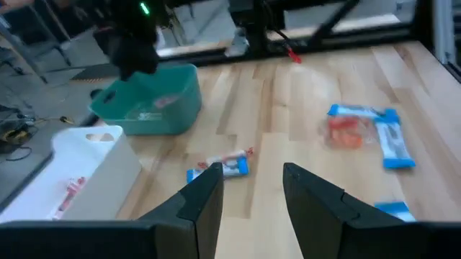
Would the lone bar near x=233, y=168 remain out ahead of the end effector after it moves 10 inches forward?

No

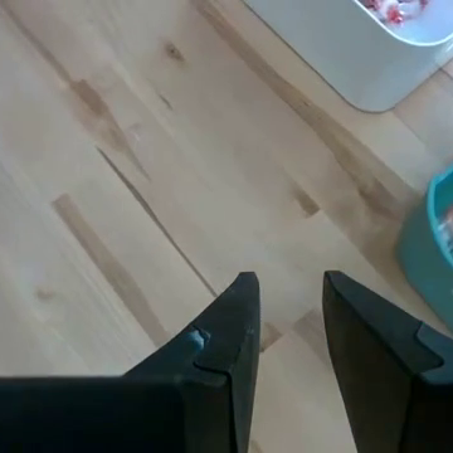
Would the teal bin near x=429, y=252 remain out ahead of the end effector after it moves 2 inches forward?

Yes

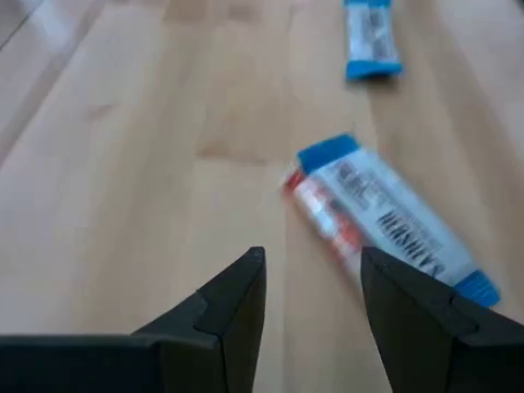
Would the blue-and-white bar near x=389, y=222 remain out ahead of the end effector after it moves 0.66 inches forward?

Yes

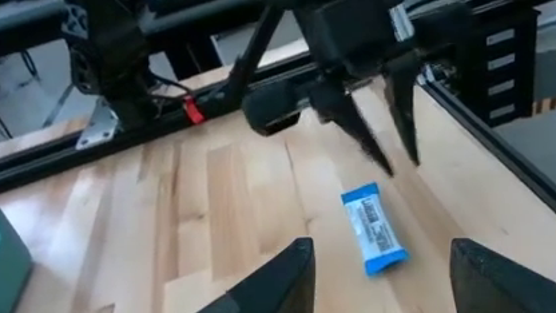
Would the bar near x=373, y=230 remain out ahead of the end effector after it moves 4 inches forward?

Yes

